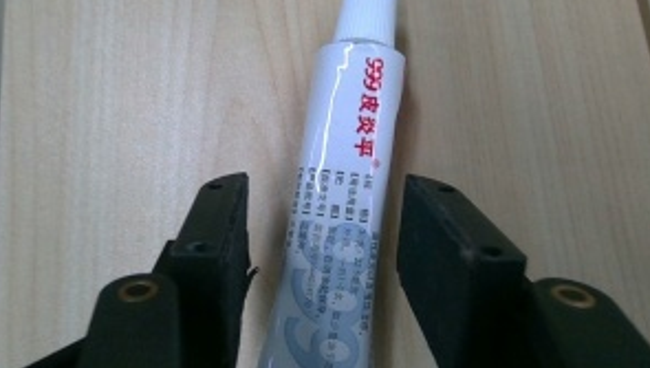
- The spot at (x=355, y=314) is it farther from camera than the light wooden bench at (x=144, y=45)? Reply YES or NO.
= NO.
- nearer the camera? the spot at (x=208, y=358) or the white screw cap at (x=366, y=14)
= spot at (x=208, y=358)
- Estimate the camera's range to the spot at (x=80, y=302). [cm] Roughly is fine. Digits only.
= 12
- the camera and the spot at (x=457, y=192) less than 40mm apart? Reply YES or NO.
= NO.
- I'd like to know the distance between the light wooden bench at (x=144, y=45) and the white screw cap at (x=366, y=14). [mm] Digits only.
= 64
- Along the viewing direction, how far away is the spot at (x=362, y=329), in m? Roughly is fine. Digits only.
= 0.10
